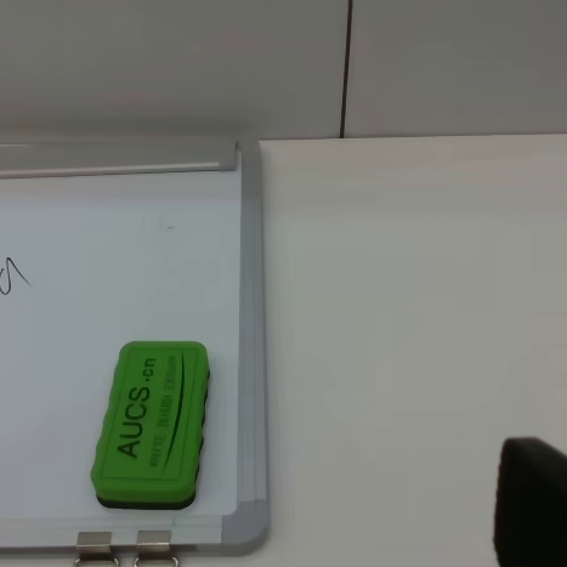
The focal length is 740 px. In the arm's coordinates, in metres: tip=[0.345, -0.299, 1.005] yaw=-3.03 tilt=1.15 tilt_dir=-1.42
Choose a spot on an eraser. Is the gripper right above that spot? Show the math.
Eraser: pixel (148, 449)
Going straight down, the gripper lands: below the picture
Error right in the picture ≈ -0.058 m
Error up in the picture ≈ 0.164 m
Picture right, in the arm's axes = (cos(yaw), sin(yaw)) = (cos(-3.03), sin(-3.03)) = (-0.994, -0.111)
Picture up, in the arm's axes = (-sin(yaw), cos(yaw)) = (0.111, -0.994)
Move = error right * picture right + error up * picture up = -0.058 * (-0.994, -0.111) + 0.164 * (0.111, -0.994) = (0.076, -0.157) m
New position = tip + move = (0.345, -0.299) + (0.076, -0.157) = (0.421, -0.456) m
Length of the move = sqrt(0.076^2 + (-0.157)^2) = 0.174 m
Lined up (within 0.02 m)? 0.174 >= 0.02, so no
